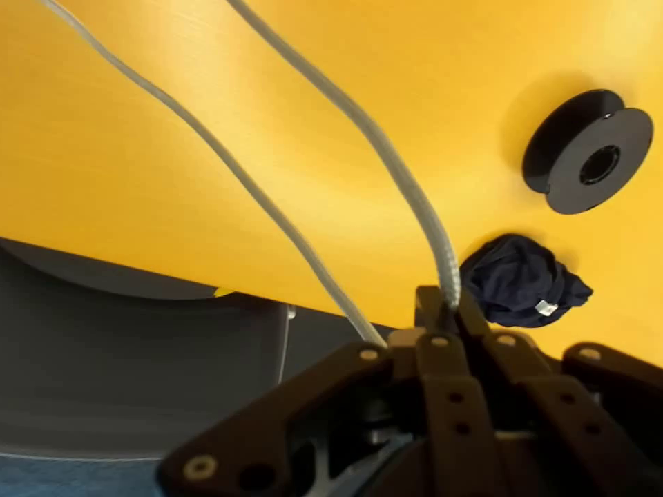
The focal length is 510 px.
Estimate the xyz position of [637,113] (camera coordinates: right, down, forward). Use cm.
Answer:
(48.3, -21.4, 78.3)

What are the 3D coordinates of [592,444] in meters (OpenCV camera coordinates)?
(0.043, 0.033, 0.082)

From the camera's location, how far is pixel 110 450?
65.7cm

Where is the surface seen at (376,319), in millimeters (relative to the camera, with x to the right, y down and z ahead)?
(90, 144, 1013)

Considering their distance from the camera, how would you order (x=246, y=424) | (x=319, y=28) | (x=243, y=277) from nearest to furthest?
(x=246, y=424), (x=319, y=28), (x=243, y=277)

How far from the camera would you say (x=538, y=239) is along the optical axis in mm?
996

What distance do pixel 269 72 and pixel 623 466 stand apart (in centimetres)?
59.3

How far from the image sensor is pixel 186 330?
81.9cm

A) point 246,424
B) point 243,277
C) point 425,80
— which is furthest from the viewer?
point 243,277

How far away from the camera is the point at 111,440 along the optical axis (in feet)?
2.172

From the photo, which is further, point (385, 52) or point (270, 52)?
point (385, 52)

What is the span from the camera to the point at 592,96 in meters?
0.776

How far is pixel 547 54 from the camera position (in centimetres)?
70.6

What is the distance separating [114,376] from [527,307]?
30.28 inches

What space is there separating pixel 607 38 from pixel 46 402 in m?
0.900

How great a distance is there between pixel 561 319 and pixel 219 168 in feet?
3.157

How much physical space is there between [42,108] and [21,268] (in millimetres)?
256

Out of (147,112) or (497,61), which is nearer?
(147,112)

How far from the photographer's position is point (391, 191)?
788mm

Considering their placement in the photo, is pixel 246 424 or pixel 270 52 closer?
pixel 246 424

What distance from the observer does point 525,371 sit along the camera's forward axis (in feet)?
0.360

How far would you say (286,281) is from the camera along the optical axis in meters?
0.853

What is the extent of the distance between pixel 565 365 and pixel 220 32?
0.540 metres
